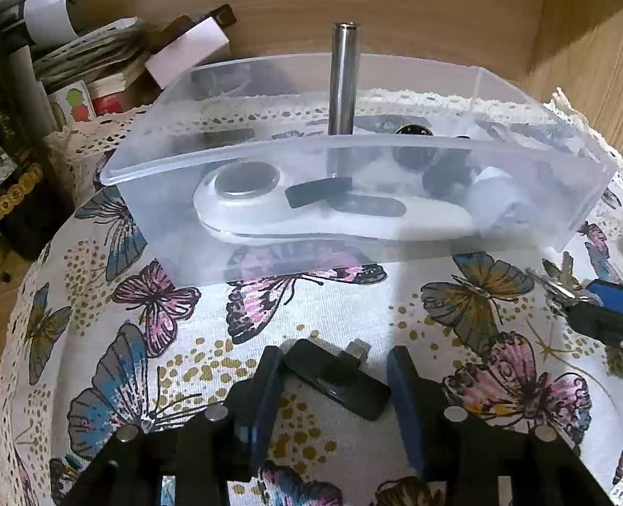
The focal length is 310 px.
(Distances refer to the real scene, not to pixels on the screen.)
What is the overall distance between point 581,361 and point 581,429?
39mm

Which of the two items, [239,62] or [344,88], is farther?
[239,62]

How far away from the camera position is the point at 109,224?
17.6cm

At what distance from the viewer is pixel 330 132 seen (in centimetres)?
18.3

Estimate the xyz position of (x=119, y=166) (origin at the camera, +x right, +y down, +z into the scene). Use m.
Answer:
(-0.072, -0.034, 0.097)

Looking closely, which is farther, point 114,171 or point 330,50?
point 330,50

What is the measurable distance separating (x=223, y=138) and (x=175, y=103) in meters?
0.08

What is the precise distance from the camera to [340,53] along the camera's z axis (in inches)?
5.58

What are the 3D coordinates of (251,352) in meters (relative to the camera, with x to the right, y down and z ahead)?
(-0.026, 0.042, 0.125)

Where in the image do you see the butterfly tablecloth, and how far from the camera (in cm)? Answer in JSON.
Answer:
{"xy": [136, 380], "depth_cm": 11.3}

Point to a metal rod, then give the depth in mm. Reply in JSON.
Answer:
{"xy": [344, 78], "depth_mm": 153}

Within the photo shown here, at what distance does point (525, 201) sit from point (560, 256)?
7.2cm

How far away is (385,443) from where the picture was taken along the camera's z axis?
98mm

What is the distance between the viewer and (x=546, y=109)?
0.509 ft

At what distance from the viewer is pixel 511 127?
7.75 inches

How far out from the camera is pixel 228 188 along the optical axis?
0.11 meters

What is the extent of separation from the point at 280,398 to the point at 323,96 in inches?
9.75

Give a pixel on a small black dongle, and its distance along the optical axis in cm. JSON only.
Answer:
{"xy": [337, 380], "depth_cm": 11.2}

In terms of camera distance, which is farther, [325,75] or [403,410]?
[325,75]

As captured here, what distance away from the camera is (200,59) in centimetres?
21.6

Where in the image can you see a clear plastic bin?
(246, 249)
